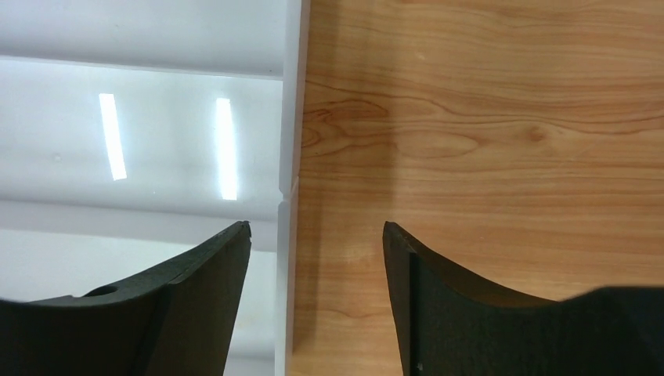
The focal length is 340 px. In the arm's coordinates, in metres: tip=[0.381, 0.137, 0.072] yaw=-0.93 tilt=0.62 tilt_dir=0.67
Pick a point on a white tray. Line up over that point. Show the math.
White tray: at (153, 85)
Spot straight below the gripper: (320, 201)
Error right in the image ≈ -0.086 m
Error up in the image ≈ 0.063 m
Image right, in the arm's axes = (cos(yaw), sin(yaw)) = (cos(-0.93), sin(-0.93)) = (0.598, -0.802)
Image up, in the arm's axes = (-sin(yaw), cos(yaw)) = (0.802, 0.598)
Move = error right × image right + error up × image up = -0.086 × (0.598, -0.802) + 0.063 × (0.802, 0.598) = (-0.001, 0.107) m
New position = tip + move = (0.381, 0.137) + (-0.001, 0.107) = (0.380, 0.244) m
Distance to move = √((-0.001)² + 0.107²) = 0.107 m
Lined up before the move (within 0.02 m)? 0.107 ≥ 0.02, so no
